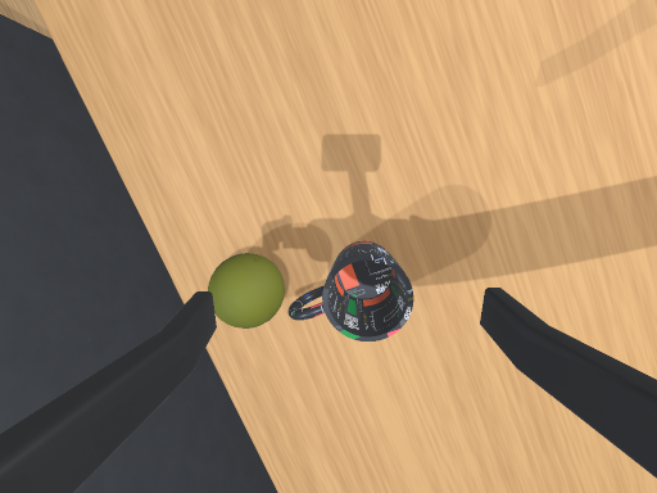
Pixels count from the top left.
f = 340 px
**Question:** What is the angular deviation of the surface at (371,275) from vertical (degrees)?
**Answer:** Around 90°

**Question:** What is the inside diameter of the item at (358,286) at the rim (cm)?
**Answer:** Around 6 centimeters

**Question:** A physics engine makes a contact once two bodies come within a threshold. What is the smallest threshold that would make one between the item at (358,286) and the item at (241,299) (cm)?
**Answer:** Around 1 centimeter

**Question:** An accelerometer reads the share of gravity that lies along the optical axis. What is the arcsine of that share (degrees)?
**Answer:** Around 79°

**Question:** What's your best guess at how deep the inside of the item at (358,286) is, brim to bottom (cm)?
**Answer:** Around 8 centimeters

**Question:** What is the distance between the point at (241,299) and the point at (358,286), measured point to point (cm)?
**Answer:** Around 12 centimeters

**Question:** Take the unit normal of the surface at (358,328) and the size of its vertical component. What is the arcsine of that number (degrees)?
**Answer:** Around 2°

